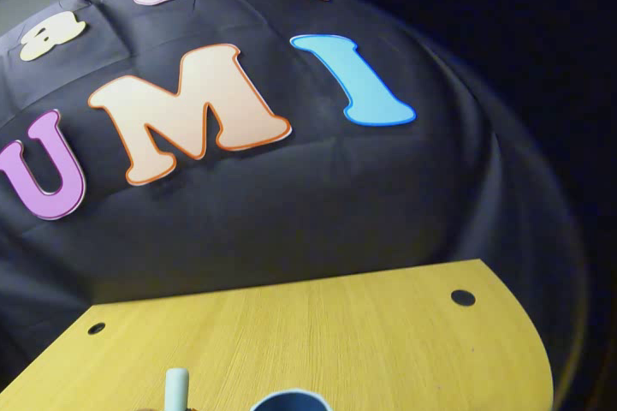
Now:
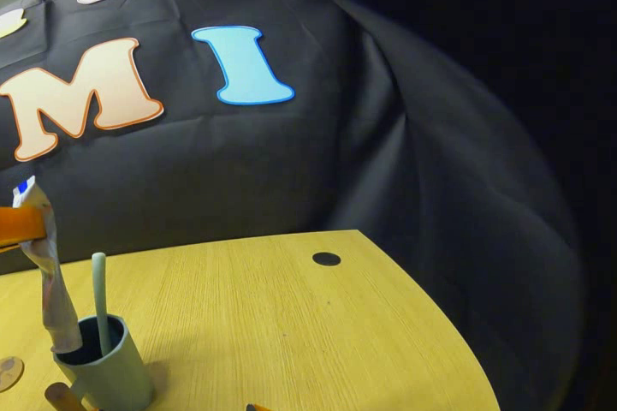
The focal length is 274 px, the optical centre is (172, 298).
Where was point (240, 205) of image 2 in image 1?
[377, 235]
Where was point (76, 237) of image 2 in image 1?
[201, 269]
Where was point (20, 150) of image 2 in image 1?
[133, 172]
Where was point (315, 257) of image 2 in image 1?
[453, 296]
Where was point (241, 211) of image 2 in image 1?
[378, 242]
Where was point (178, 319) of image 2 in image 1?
[340, 373]
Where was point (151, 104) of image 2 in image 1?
[277, 121]
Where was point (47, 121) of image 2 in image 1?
[159, 138]
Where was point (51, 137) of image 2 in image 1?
[168, 157]
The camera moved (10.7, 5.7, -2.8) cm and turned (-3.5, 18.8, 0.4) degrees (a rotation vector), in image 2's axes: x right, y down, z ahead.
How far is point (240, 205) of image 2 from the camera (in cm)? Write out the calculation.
Match in image 1: (377, 235)
Lens distortion: too large to triangulate
Estimated depth ~ 55.9 cm
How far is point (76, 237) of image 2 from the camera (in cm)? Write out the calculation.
Match in image 1: (201, 269)
Lens distortion: too large to triangulate
Estimated depth ~ 64.3 cm
